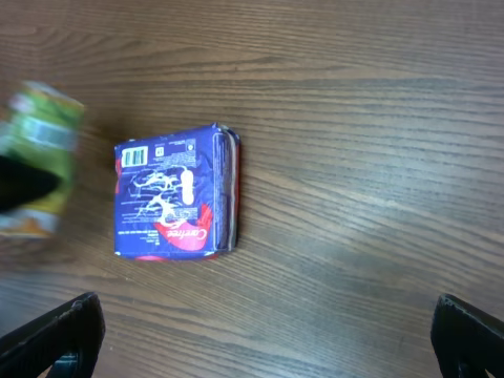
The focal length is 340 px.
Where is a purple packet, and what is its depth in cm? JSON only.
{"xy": [176, 190], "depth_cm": 31.9}
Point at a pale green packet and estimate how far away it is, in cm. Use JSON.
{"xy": [34, 137], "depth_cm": 29.0}
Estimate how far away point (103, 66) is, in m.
0.438
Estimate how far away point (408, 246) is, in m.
0.307
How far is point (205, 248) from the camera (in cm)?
30.9
